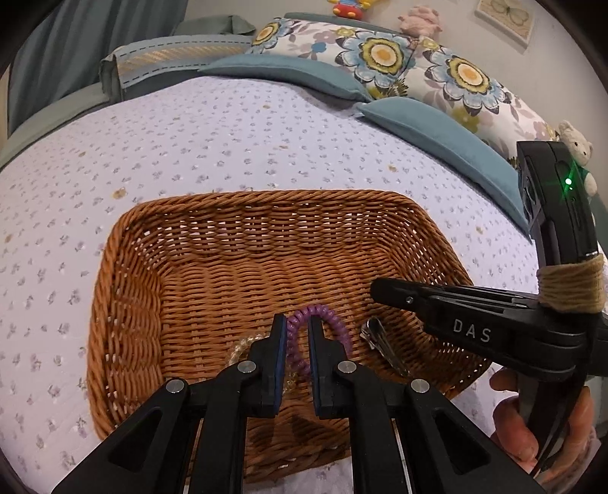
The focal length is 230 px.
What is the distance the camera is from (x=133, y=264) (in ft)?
0.466

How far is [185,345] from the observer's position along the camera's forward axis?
0.488 ft

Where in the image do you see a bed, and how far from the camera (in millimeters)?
[228,133], 377 millimeters

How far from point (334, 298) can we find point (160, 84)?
0.969 metres

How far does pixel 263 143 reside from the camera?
376 mm

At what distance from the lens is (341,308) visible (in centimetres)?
19.3

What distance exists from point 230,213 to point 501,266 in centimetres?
46.5

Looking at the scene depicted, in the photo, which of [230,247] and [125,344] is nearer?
[125,344]

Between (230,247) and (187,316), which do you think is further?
(230,247)

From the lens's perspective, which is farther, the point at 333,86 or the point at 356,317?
the point at 333,86

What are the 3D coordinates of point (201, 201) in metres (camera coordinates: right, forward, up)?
(-0.077, 0.170, 0.046)

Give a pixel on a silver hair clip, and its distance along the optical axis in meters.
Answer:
(382, 348), 0.172 meters

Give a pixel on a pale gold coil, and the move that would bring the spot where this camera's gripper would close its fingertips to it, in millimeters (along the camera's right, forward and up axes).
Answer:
[241,348], offset (-41, 26, -29)

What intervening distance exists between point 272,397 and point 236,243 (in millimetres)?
151

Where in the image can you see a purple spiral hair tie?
[338, 323]

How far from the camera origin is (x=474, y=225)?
379mm

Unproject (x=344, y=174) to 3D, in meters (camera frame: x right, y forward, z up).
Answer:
(0.077, 0.381, 0.146)

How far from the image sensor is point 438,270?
0.197m

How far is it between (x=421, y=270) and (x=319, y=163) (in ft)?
0.874

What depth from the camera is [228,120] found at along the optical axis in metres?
0.421

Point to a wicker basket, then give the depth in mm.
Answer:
[125, 289], 126 mm

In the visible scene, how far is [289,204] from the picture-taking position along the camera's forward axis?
0.642ft
